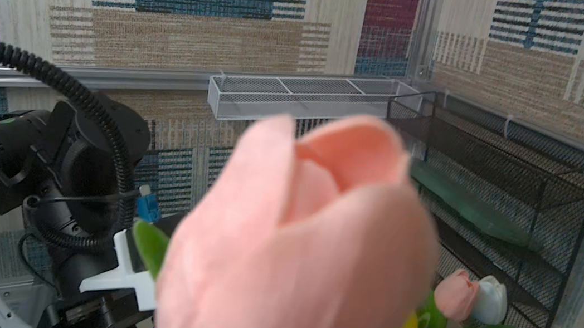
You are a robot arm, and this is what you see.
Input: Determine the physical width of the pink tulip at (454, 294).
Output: 4 centimeters
